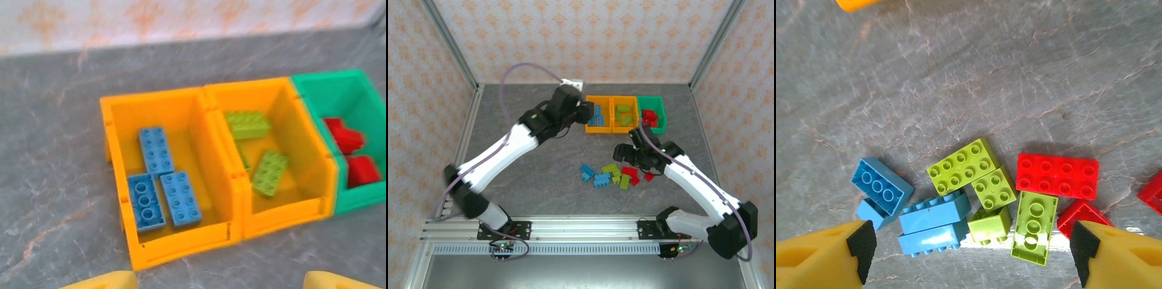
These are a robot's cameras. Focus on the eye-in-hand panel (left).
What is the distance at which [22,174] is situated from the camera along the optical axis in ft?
1.413

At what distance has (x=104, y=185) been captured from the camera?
0.441m

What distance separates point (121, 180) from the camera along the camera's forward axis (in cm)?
36.1

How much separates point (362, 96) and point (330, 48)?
184 mm

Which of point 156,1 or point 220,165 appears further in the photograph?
point 156,1

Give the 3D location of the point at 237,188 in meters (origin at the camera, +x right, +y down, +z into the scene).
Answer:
(0.046, 0.045, 0.378)

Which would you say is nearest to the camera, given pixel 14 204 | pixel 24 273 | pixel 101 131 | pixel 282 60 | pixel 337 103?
pixel 24 273

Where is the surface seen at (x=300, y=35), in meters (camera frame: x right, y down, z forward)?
(0.195, -0.198, 0.664)

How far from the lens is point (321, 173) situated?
0.430 m

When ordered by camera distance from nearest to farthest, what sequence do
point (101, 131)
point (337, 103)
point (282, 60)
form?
point (101, 131) → point (337, 103) → point (282, 60)

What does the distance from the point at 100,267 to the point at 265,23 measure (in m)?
0.495

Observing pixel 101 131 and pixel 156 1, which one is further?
pixel 156 1

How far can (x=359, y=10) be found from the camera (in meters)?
0.715

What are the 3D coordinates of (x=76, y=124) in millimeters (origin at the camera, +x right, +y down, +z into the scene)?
(-146, -25, 479)

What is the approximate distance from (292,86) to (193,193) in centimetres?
18.8

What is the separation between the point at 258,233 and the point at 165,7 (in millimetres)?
363

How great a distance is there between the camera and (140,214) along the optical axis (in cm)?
41.1

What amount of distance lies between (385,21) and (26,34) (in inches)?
25.74

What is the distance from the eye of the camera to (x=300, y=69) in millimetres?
613

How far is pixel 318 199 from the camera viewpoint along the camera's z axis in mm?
429

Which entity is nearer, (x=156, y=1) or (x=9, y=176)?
(x=9, y=176)

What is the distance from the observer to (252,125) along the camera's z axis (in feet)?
1.600

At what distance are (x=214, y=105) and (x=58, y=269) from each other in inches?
9.56
